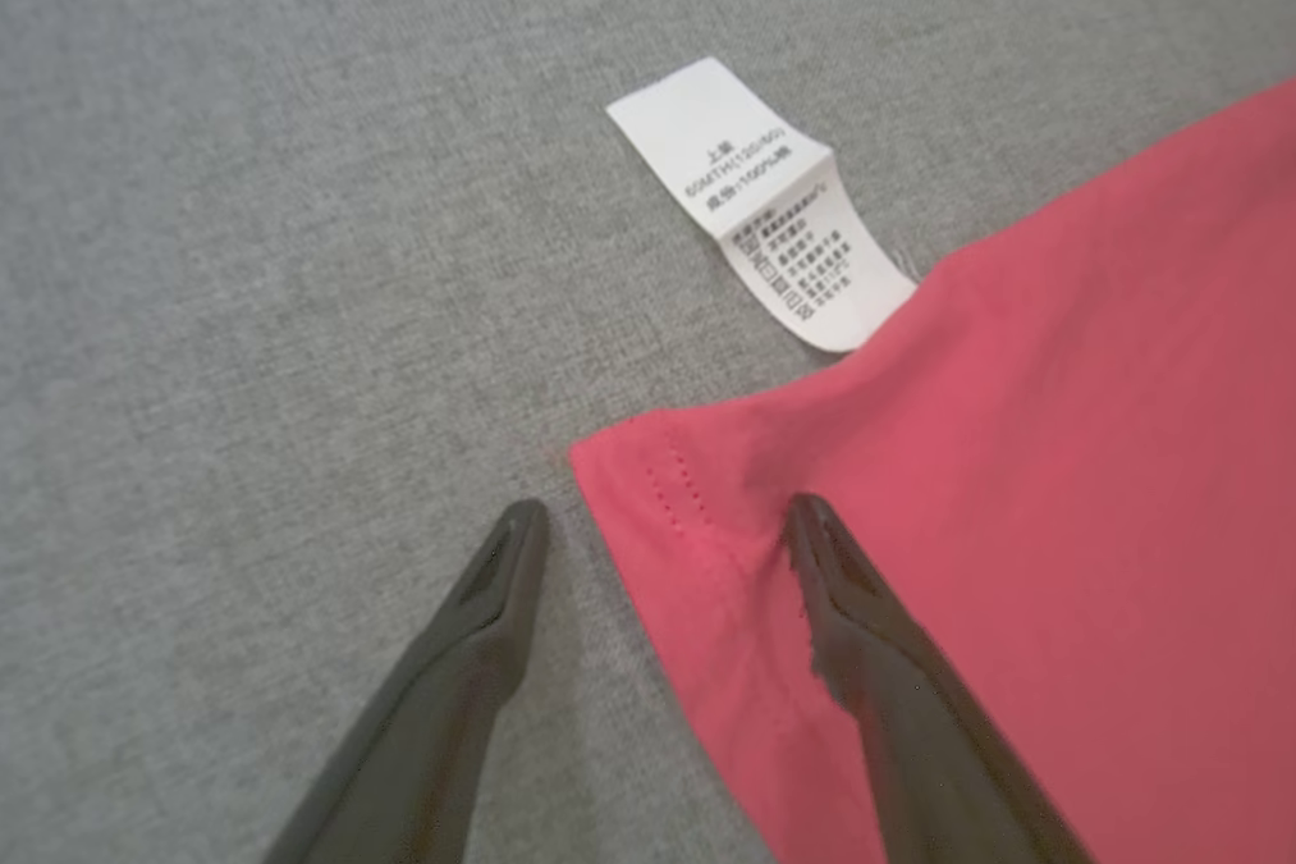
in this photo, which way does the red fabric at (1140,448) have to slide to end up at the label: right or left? left
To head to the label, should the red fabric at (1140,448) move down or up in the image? up
